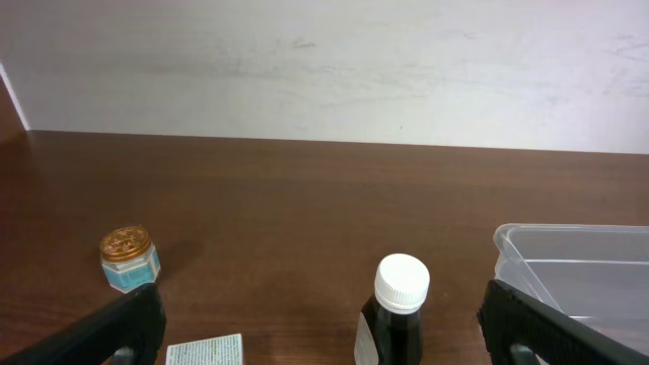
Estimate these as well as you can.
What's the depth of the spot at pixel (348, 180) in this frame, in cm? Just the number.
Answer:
50.3
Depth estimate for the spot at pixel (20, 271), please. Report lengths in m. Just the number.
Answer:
0.318
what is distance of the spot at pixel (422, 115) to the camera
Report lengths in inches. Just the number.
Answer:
23.6
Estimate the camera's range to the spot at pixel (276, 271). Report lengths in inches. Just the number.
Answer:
13.2
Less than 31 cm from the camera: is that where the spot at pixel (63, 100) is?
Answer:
no
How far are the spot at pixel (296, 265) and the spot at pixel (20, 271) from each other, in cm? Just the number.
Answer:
26.8
